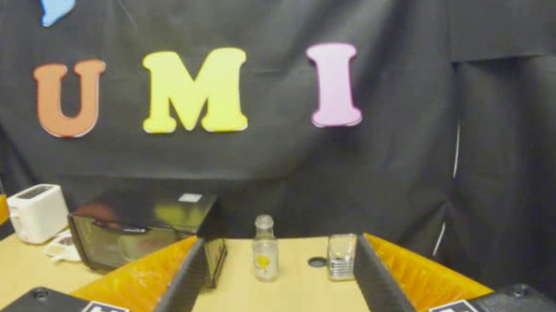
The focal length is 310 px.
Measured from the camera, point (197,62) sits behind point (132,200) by 17.7 centimeters.
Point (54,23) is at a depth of 70.4 centimeters.
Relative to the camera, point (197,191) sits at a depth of 94.6 centimeters.
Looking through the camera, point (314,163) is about 92.1 centimeters away.
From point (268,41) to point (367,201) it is 66.1 centimeters.
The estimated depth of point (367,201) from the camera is 94.2 centimeters.
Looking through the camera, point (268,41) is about 85.6 centimeters away.
